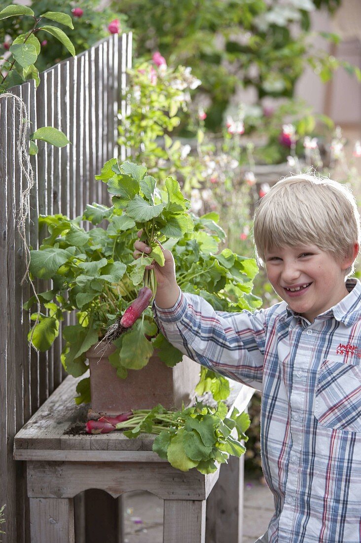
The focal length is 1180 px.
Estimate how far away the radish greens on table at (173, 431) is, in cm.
287.5
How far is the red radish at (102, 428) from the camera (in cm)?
310.2
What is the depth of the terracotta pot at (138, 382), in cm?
322.4
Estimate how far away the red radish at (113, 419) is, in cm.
317.0
